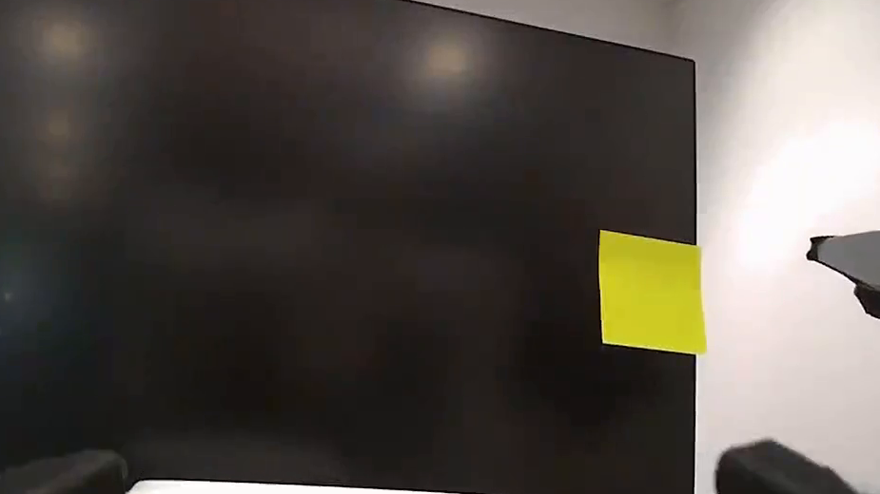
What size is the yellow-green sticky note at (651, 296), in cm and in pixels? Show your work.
Physical size ≈ 7.2 cm
Edges: (651, 238), (651, 348)
Apparent size = 348 - 238 = 110 px
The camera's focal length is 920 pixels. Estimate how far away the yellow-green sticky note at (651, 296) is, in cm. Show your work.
Distance = focal length · physical size / apparent size = 920 · 7.2 / 110 = 60.2 cm
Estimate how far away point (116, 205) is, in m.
0.508
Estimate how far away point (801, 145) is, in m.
2.611
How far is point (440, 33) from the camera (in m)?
0.592
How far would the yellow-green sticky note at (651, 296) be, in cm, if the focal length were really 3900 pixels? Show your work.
Distance = focal length · physical size / apparent size = 3900 · 7.2 / 110 = 255.3 cm
